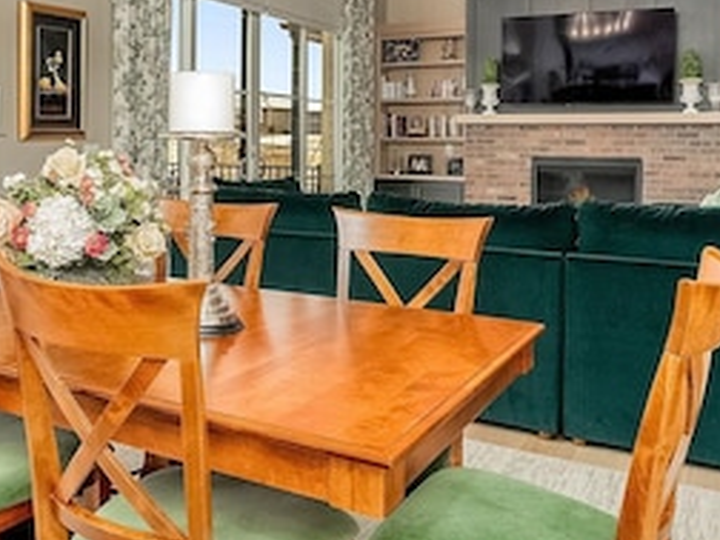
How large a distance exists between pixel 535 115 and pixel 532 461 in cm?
466

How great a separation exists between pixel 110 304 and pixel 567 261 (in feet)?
8.32

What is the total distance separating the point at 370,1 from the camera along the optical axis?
775cm

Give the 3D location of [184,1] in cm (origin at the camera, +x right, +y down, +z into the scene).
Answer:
(-118, -180, 533)

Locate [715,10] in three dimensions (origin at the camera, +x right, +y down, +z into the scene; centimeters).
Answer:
(287, -216, 706)

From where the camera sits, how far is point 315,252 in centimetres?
391

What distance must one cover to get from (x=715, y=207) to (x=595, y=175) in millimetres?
4165

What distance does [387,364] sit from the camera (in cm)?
176

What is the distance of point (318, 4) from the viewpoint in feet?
23.1

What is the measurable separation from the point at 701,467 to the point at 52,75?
3499 mm

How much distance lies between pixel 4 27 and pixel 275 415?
345cm

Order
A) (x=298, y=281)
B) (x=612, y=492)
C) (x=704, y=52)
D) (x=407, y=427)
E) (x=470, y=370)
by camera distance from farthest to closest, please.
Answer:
(x=704, y=52) > (x=298, y=281) > (x=612, y=492) > (x=470, y=370) > (x=407, y=427)

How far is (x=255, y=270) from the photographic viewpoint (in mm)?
2575

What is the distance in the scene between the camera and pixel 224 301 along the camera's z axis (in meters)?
2.03

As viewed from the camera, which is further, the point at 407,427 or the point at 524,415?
the point at 524,415

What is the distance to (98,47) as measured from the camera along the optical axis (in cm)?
457

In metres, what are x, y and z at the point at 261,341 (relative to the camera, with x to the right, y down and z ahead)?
(-0.23, 0.15, 1.90)

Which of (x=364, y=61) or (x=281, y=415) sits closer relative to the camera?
(x=281, y=415)

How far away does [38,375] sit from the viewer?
138cm

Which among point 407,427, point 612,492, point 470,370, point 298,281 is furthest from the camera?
point 298,281

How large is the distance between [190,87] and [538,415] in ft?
7.42

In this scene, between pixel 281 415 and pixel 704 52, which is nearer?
pixel 281 415

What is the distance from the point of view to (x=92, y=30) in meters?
4.52
